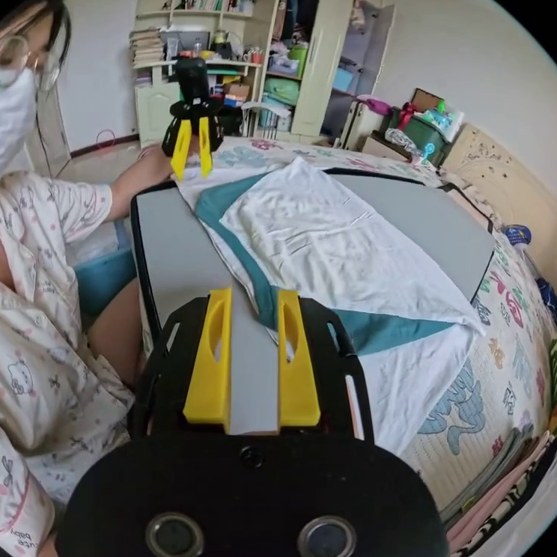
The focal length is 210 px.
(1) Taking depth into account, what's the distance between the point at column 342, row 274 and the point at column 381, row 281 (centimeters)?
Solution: 7.4
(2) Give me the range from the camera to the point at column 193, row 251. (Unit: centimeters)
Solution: 30.8
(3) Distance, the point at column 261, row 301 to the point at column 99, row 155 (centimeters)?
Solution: 346.7
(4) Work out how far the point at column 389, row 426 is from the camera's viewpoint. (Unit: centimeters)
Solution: 19.6
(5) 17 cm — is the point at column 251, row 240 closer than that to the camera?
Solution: No
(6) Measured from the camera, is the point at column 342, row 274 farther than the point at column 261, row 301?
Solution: Yes
